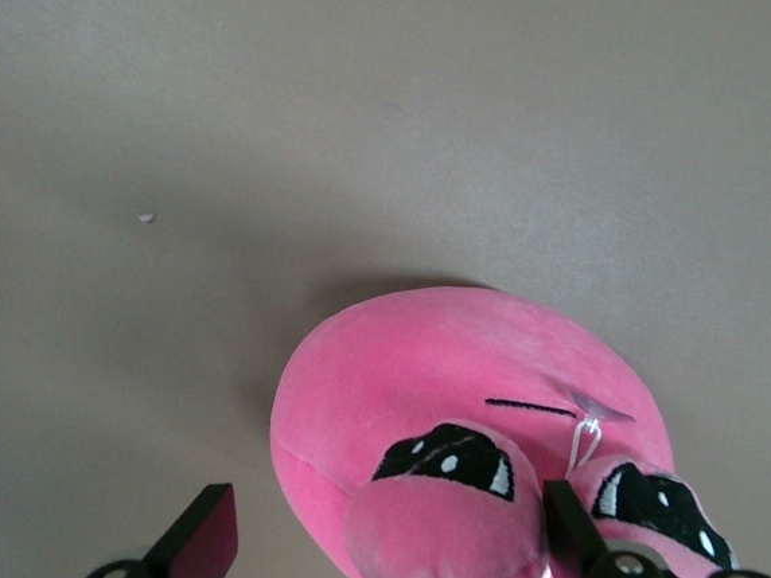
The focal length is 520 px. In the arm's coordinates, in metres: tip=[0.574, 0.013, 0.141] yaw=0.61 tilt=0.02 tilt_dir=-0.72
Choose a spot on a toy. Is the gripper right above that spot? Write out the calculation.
Toy: at (431, 406)
Spot straight below the gripper: (390, 491)
Gap right in the image ≈ 0.013 m
Gap up in the image ≈ 0.020 m
Image right, in the arm's axes = (cos(yaw), sin(yaw)) = (cos(0.61), sin(0.61)) = (0.820, 0.573)
Image up, in the arm's axes = (-sin(yaw), cos(yaw)) = (-0.573, 0.820)
Move = gap right × image right + gap up × image up = 0.013 × (0.820, 0.573) + 0.020 × (-0.573, 0.820) = (-0.001, 0.024) m
Target = tip + move = (0.574, 0.013) + (-0.001, 0.024) = (0.573, 0.037) m
Length of the move = √((-0.001)² + 0.024²) = 0.024 m
Lined up (within 0.02 m)? 0.024 ≥ 0.02, so no
